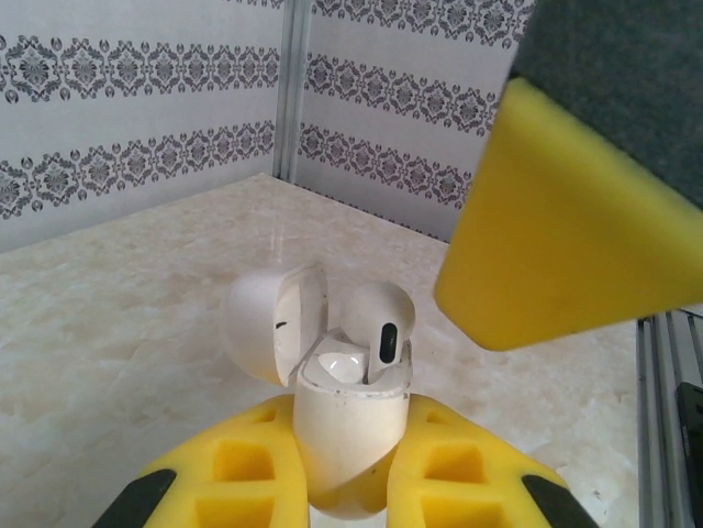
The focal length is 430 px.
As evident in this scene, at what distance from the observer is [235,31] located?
71.9cm

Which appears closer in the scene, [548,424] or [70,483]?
[70,483]

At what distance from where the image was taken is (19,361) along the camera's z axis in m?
0.385

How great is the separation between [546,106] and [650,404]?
555mm

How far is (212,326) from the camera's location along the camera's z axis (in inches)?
18.37

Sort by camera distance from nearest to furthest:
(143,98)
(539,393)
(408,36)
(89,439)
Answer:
(89,439)
(539,393)
(143,98)
(408,36)

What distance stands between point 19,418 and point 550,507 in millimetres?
408

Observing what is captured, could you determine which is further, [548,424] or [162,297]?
[162,297]

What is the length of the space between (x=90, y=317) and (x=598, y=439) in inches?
20.57

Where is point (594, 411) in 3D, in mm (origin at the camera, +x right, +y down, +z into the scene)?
(258, 149, 441)

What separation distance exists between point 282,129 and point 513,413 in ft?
2.316

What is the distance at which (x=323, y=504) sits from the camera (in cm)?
7.5

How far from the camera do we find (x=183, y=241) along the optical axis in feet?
2.013

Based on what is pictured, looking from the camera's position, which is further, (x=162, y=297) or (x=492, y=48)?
(x=492, y=48)

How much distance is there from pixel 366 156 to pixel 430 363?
1.631ft

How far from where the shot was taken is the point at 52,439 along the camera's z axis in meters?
0.326

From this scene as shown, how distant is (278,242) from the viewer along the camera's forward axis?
0.653 meters

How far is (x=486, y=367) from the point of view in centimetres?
47.6

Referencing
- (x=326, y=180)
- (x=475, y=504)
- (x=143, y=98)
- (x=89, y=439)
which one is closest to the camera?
(x=475, y=504)

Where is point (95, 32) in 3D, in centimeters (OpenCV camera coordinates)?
(-31.3, -29.5, 53.7)

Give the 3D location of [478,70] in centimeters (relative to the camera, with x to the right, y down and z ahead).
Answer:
(21.5, -31.4, 68.6)

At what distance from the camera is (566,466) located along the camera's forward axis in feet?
1.236

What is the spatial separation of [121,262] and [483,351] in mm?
459
